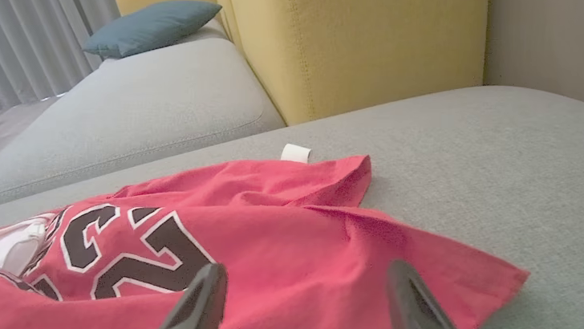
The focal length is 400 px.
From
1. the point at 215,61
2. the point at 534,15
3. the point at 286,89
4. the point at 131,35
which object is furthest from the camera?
the point at 131,35

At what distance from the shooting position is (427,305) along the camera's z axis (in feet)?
0.28

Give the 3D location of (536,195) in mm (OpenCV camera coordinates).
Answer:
(162, 20, 257)

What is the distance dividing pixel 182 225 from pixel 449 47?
0.54m

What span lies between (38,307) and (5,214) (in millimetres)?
284

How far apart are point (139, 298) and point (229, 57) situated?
107.4 cm

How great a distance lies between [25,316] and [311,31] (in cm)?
49.9

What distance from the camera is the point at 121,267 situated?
0.23 metres

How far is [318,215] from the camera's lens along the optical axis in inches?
7.88

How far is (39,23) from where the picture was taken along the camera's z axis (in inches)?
135.39

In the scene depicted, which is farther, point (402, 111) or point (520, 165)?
point (402, 111)

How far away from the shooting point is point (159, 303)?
0.19m

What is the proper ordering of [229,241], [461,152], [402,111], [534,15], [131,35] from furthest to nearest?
[131,35], [534,15], [402,111], [461,152], [229,241]

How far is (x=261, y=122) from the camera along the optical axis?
70.0 cm

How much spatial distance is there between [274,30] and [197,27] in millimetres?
1269

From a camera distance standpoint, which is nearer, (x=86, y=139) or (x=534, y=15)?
(x=534, y=15)

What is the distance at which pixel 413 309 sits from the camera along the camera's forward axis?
0.274ft

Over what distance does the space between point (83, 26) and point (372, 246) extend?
392.7 centimetres

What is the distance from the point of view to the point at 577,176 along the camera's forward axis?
0.27 metres

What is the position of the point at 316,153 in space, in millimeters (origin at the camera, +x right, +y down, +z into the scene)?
(23, -9, 377)

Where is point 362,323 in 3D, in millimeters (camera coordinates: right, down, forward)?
(31, 69, 164)

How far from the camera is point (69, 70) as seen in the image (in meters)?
3.60

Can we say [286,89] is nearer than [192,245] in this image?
No
